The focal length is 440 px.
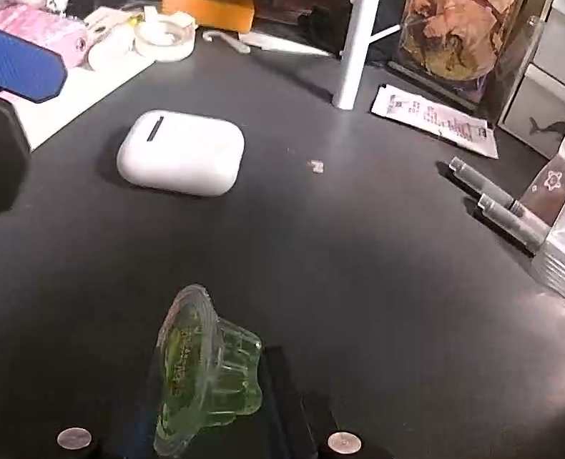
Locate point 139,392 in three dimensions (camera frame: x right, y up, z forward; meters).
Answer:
(-0.032, -0.037, 0.092)

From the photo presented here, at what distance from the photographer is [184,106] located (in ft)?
0.750

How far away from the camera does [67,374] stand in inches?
4.77

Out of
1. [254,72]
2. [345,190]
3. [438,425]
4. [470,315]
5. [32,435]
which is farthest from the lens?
[254,72]

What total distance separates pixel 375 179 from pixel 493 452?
0.435 ft

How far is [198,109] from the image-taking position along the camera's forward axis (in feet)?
0.748

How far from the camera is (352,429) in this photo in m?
0.126

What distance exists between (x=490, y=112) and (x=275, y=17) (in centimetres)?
18.0

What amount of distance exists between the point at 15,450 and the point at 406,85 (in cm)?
29.8

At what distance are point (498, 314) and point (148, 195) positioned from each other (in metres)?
0.155

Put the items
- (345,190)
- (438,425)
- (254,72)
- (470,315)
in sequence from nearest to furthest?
(438,425) → (470,315) → (345,190) → (254,72)

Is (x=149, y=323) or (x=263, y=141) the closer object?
(x=149, y=323)

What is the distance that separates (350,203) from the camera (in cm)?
19.5

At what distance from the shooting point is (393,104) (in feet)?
0.853

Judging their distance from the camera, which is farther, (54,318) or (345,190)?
(345,190)

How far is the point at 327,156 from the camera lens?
0.708 feet

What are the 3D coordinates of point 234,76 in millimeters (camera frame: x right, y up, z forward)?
(-27, 94, 258)

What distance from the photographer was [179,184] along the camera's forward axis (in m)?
0.174

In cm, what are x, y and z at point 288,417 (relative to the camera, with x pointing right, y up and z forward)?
(0.2, -4.0, 8.8)

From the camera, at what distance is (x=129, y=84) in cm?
23.8

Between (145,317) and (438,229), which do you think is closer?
(145,317)

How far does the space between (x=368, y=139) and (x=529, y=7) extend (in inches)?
5.64

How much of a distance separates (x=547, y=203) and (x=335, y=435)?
0.186 metres
